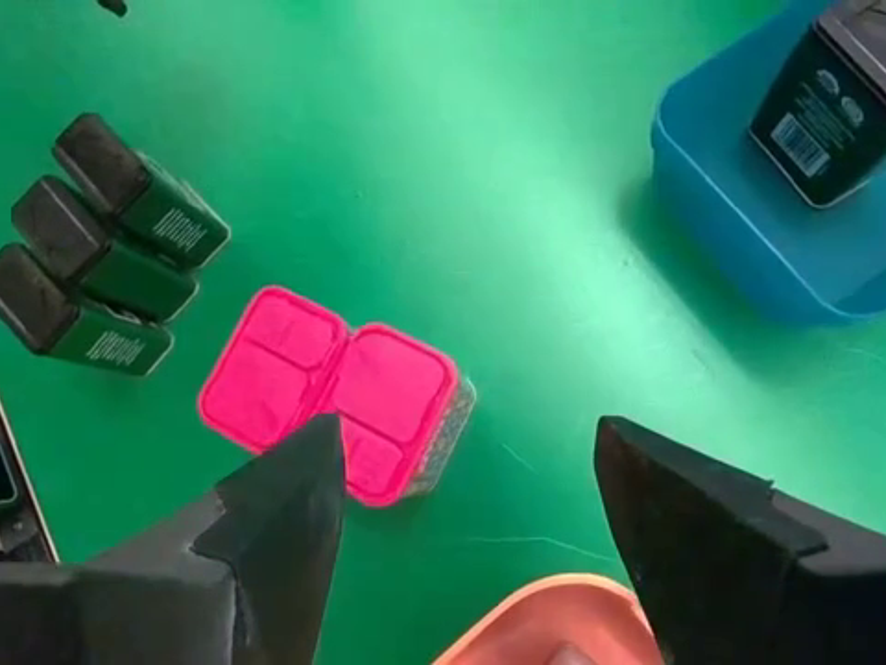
[request] How much space is there between your fingertips and the blue tray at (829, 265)?
1: 77.0 centimetres
2: 130.4 centimetres
3: 26.8 centimetres
4: 45.4 centimetres
[reply] 3
